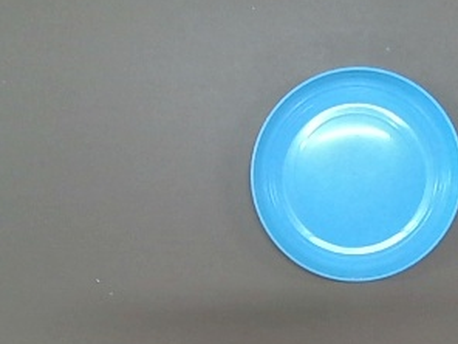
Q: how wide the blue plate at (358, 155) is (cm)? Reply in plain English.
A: My estimate is 19.6 cm.
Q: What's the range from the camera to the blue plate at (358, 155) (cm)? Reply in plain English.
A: Somewhere near 56.9 cm.
